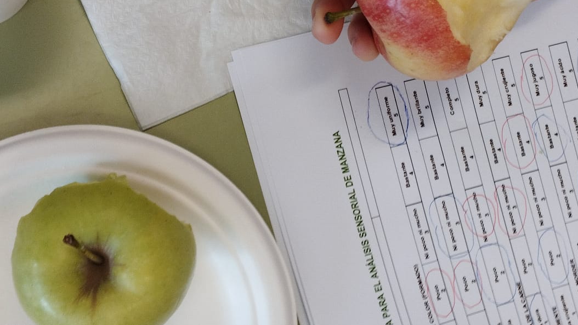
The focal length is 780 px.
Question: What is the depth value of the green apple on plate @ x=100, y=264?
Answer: I'd say 13.0 inches.

